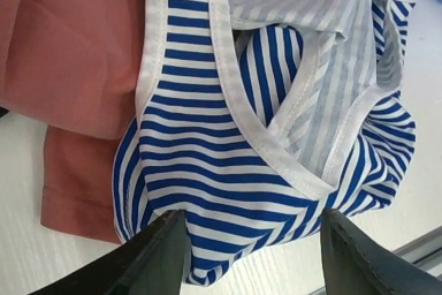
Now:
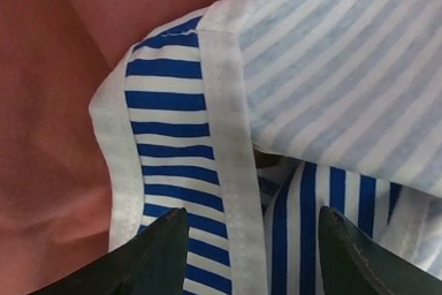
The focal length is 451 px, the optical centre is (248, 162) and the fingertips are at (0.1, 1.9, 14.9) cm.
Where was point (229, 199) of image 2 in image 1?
[218, 51]
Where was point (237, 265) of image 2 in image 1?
[226, 88]
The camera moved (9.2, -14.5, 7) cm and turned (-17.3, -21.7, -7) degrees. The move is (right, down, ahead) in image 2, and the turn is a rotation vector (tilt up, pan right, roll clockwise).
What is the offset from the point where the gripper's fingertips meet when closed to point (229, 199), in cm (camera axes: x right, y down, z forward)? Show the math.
Same point in image 1: (218, 51)
Lens distortion: small
With the camera's turn undone = (218, 51) rotated by (17.3, 21.7, 7) degrees = (430, -116)
Disparity in y = -116 - 199 = -315 px
Pixels from centre = -116 - 162 = -278 px
Depth = (focal length * move down - pixels from centre * move ahead) / disparity = (451 * (-14.5) - (-278) * 7) / (-315) = (-6539.5 - (-1946)) / (-315) = -4593.5 / (-315) = 14.6 cm
Right of the camera = (x - centre x) * depth / focal length = (229 - 248) * 14.6 / 451 = -0.6 cm
Down from the camera = (y - centre y) * depth / focal length = (199 - 162) * 14.6 / 451 = 1.2 cm
From the fingertips = (right, down, depth) - fingertips = (-0.6, 1.2, 14.6) - (0.1, 1.9, 14.9) = (-0.7, -0.7, -0.3) cm
Between the fingers? yes
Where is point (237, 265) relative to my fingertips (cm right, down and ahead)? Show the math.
Same point in image 1: (226, 88)
Lens distortion: small
With the camera's turn undone = (226, 88) rotated by (17.3, 21.7, 7) degrees = (432, -66)
Disparity in y = -66 - 265 = -331 px
Pixels from centre = -66 - 162 = -228 px
Depth = (focal length * move down - pixels from centre * move ahead) / disparity = (451 * (-14.5) - (-228) * 7) / (-331) = (-6539.5 - (-1596)) / (-331) = -4943.5 / (-331) = 14.9 cm
Right of the camera = (x - centre x) * depth / focal length = (237 - 248) * 14.9 / 451 = -0.4 cm
Down from the camera = (y - centre y) * depth / focal length = (265 - 162) * 14.9 / 451 = 3.4 cm
From the fingertips = (right, down, depth) - fingertips = (-0.4, 3.4, 14.9) - (0.1, 1.9, 14.9) = (-0.5, 1.5, 0.0) cm
Between the fingers? yes
